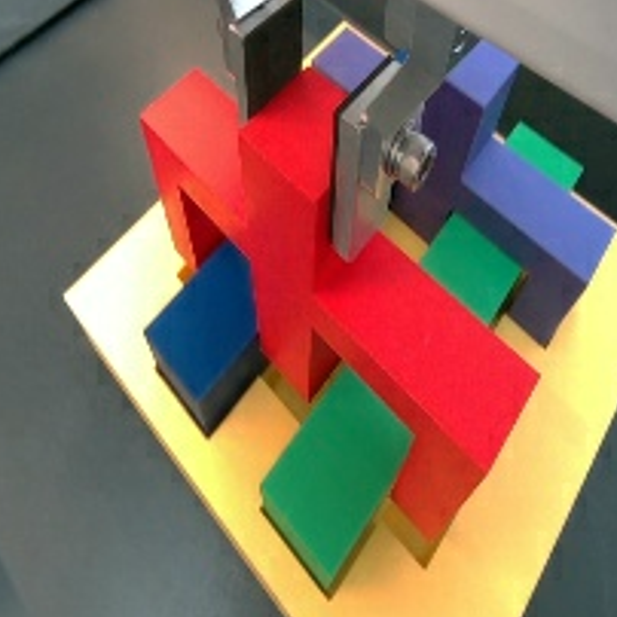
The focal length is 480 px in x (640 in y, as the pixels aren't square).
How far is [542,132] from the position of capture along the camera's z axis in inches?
13.75

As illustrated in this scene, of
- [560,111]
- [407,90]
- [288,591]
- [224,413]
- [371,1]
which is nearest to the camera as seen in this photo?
[407,90]

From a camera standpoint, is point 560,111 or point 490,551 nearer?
point 490,551

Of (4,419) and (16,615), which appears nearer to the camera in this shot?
(16,615)

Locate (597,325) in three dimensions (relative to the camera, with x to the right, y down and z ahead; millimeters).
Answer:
(145, 6, 246)

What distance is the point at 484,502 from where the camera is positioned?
211 millimetres

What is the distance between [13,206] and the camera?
0.326 meters

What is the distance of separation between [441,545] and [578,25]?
6.97 inches

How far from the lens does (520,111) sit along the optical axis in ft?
1.158

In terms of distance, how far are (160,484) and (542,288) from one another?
0.208 meters

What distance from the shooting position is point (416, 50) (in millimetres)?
109

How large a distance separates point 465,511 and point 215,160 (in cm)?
15.3

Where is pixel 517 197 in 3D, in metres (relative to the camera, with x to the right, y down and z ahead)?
(0.095, -0.038, 0.219)

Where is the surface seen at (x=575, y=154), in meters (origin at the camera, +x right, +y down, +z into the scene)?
(0.187, -0.081, 0.339)

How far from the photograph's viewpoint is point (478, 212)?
8.83 inches

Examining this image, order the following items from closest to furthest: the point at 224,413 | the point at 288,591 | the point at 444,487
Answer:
the point at 444,487 < the point at 288,591 < the point at 224,413

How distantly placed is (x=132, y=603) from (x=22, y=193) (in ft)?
0.751

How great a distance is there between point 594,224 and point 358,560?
0.150m

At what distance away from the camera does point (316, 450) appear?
18.9 centimetres

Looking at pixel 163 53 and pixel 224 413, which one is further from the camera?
pixel 163 53

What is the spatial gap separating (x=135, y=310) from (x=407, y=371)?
150mm

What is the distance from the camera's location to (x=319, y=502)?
182mm

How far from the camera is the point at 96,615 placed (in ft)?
0.776
